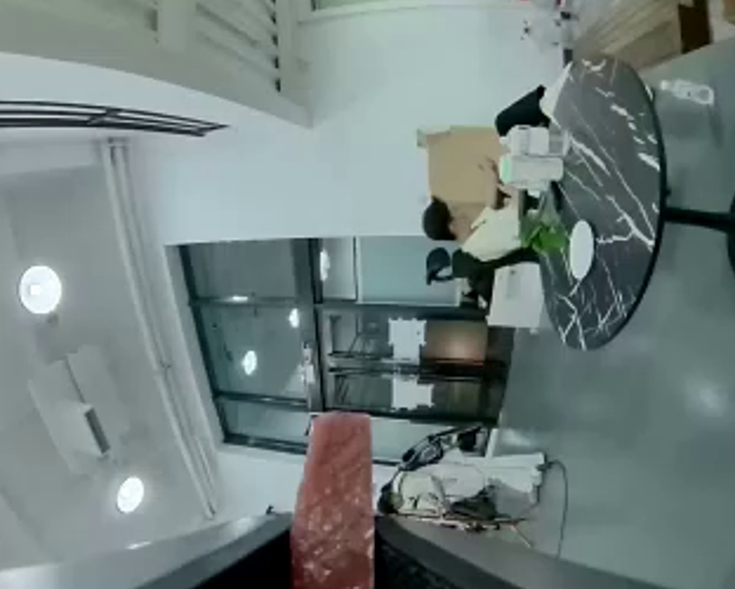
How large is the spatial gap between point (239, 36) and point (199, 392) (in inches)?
185.21

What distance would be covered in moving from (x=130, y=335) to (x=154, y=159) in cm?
241.6

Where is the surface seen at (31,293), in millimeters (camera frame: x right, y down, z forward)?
(-3478, -133, 2836)

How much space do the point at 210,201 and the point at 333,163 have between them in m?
1.583

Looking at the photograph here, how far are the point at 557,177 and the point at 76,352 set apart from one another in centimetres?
504.7

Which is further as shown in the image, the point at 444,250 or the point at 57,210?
the point at 57,210

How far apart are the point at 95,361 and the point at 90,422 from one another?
3.252ft

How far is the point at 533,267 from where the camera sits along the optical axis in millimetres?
3290

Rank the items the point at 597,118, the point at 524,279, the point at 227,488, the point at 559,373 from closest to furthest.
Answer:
the point at 597,118, the point at 559,373, the point at 524,279, the point at 227,488

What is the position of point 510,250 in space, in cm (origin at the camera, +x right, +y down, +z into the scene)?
(73.9, -23.7, 180.0)

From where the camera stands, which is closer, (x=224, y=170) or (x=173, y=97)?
(x=173, y=97)

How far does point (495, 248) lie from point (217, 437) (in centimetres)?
567.2

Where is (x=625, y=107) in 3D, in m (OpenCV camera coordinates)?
(0.556, -0.420, 0.652)

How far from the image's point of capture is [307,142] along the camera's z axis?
12.172 ft

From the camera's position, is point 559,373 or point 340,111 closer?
point 559,373

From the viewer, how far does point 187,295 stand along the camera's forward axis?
16.039ft

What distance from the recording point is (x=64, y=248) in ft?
12.250

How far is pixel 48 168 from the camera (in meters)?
2.984

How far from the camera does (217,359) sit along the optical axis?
5316mm

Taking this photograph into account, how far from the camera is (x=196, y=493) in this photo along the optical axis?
549.6 cm

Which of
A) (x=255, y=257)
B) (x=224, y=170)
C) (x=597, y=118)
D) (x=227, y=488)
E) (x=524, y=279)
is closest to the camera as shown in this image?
(x=597, y=118)

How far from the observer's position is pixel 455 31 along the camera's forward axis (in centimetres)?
314.7

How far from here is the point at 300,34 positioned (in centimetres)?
336.0
